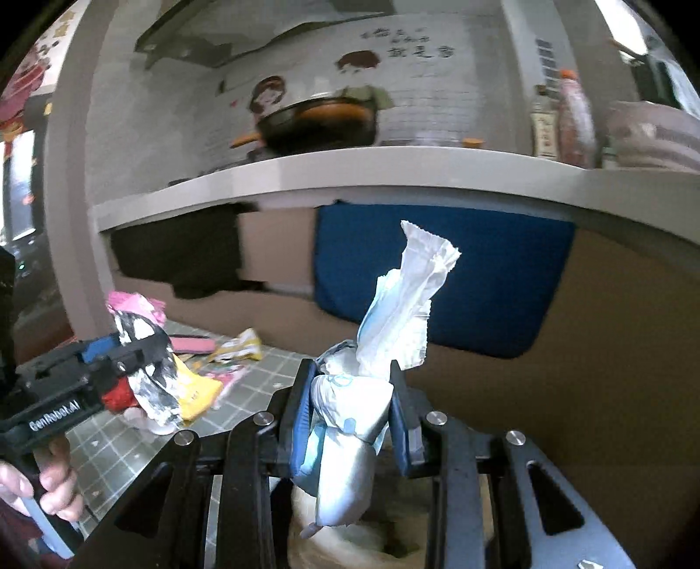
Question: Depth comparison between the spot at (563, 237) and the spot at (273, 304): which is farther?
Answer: spot at (273, 304)

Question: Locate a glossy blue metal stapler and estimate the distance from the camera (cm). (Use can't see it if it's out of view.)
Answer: can't see it

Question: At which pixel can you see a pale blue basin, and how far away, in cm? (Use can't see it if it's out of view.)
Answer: can't see it

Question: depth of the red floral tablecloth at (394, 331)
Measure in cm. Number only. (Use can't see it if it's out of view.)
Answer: can't see it

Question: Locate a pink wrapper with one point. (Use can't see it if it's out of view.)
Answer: (131, 304)

